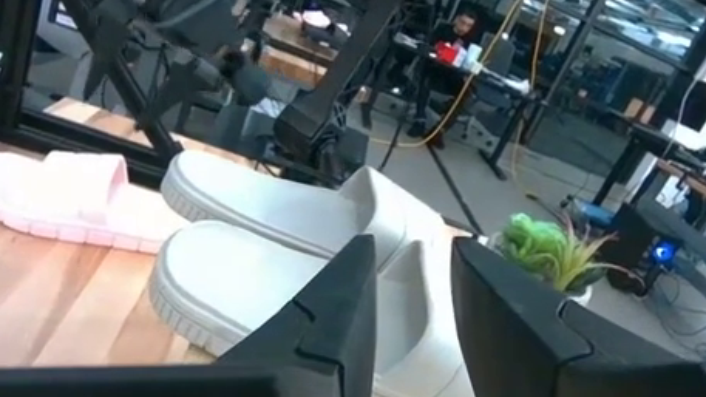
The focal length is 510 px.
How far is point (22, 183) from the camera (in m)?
0.488
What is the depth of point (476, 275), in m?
0.089
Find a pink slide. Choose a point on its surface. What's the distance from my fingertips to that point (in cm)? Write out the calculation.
Where the fingertips would meet: at (426, 254), depth: about 10.9 cm
Pink slide: at (62, 196), depth: about 48.3 cm
Ahead = object depth - fingertip depth = 48.3 - 10.9 = 37.4 cm
Right of the fingertips: about -31.5 cm
Down from the fingertips: about 0.9 cm
Straight-line distance = sqrt(ahead^2 + right^2 + down^2) = sqrt(37.4^2 + (-31.5)^2 + 0.9^2) = 48.9 cm
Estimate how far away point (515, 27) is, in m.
4.837
